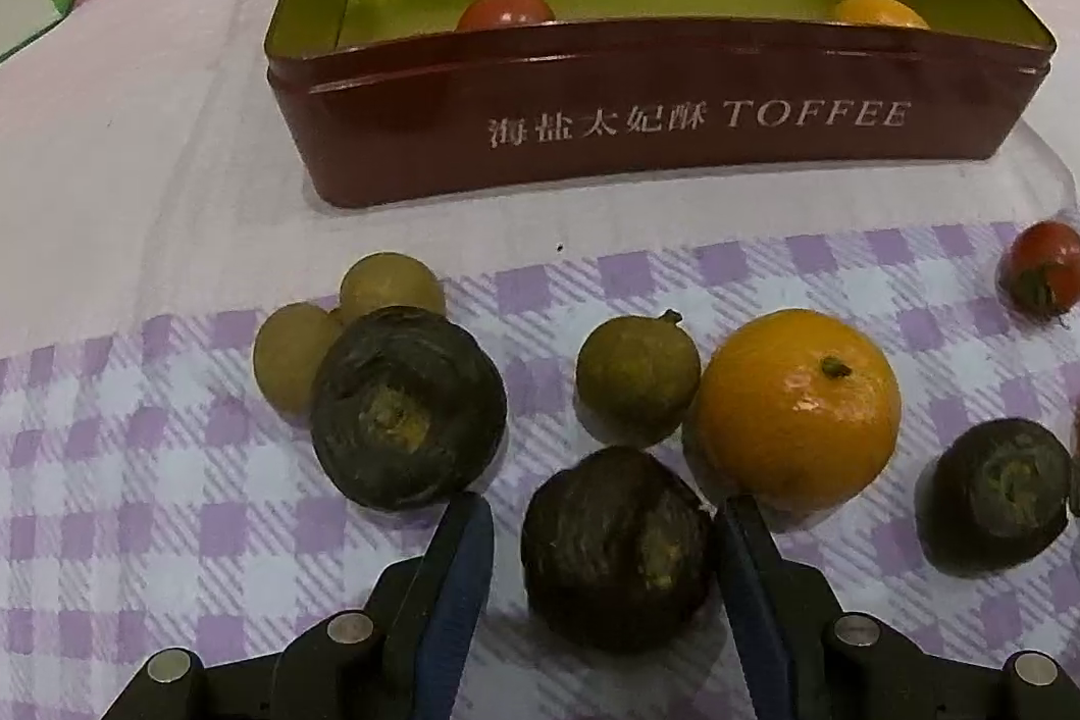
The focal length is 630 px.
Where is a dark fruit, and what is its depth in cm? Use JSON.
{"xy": [616, 536], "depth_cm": 10.1}
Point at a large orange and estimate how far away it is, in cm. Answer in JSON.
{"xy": [798, 417], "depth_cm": 10.7}
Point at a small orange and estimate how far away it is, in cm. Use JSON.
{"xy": [865, 7], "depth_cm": 17.2}
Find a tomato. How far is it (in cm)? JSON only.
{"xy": [1046, 265], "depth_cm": 14.2}
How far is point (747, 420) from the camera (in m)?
0.111
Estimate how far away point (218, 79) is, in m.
0.190
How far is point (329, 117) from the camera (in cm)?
13.4
